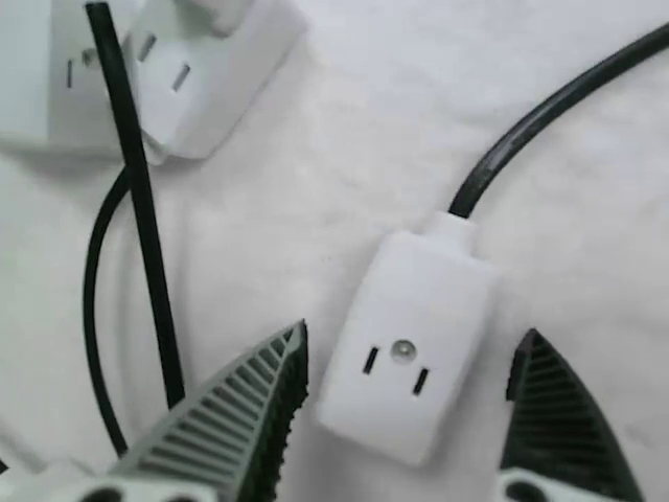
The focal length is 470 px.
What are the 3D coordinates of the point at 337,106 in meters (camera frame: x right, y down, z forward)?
(0.001, -0.037, 0.120)

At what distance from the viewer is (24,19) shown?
107 mm

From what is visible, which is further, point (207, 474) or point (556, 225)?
point (556, 225)

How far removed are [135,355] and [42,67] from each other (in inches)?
3.25

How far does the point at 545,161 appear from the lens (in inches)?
4.30

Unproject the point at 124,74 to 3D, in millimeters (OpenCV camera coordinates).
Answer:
(-48, -40, 108)

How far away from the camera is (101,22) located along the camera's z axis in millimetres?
102

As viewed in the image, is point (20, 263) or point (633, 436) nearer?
point (633, 436)

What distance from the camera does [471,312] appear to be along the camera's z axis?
98 mm

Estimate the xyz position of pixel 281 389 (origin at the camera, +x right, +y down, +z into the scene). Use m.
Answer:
(-0.011, 0.030, 0.103)

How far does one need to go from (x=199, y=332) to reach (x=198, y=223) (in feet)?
0.104

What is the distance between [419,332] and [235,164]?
67mm

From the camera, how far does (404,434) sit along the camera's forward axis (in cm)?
10.2

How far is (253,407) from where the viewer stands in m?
0.096

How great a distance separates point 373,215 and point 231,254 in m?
0.042

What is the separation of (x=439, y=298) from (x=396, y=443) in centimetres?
3.3

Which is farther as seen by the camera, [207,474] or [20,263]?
[20,263]

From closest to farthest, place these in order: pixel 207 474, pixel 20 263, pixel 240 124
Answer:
pixel 207 474, pixel 240 124, pixel 20 263

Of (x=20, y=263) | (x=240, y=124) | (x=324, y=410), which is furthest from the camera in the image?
(x=20, y=263)

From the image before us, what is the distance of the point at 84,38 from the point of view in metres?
0.110

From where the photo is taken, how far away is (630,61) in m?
0.102

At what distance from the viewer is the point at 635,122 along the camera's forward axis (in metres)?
0.104

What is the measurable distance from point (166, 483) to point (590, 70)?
11.7cm
